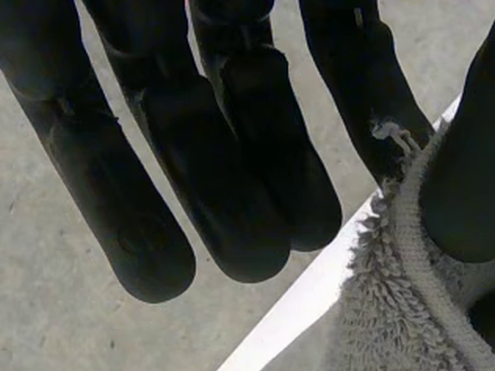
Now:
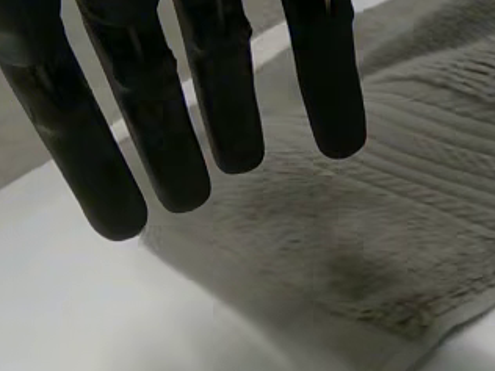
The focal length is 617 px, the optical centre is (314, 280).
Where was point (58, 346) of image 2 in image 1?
out of view
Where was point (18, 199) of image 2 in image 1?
out of view
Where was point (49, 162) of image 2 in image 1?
out of view
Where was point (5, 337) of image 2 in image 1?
out of view
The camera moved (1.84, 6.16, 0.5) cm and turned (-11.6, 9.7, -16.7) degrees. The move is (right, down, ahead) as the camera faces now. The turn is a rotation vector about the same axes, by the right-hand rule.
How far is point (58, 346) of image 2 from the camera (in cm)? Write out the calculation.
Same point in image 1: out of view, so can't triangulate
Depth by eye ≈ 25.9 cm
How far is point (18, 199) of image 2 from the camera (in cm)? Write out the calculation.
Same point in image 1: out of view, so can't triangulate
Depth by eye ≈ 52.5 cm
